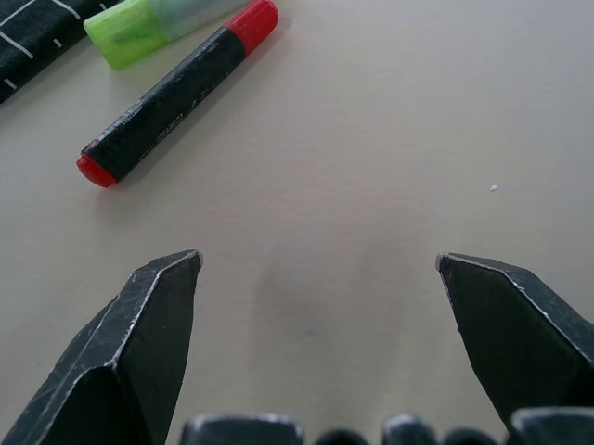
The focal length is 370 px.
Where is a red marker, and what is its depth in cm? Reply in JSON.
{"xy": [121, 147], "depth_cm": 14.1}
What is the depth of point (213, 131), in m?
0.157
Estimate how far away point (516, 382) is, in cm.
7.1
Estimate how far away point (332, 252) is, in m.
0.131
